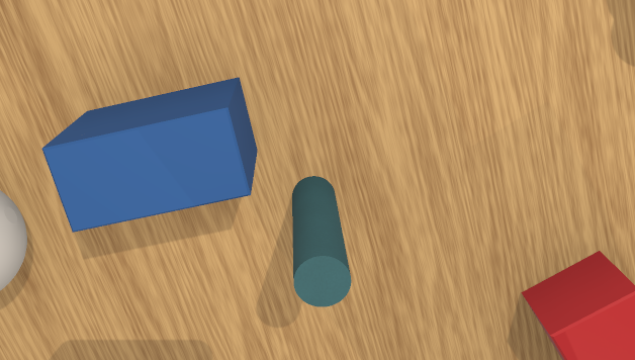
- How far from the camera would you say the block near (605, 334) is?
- The camera is 28.1 centimeters from the block near (605, 334).
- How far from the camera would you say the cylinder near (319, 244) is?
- The camera is 22.6 centimeters from the cylinder near (319, 244).
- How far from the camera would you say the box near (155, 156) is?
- The camera is 22.7 centimeters from the box near (155, 156).
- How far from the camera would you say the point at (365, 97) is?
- The camera is 28.1 centimeters from the point at (365, 97).
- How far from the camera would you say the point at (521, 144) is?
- The camera is 29.1 centimeters from the point at (521, 144).
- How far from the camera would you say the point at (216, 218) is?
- The camera is 29.7 centimeters from the point at (216, 218).
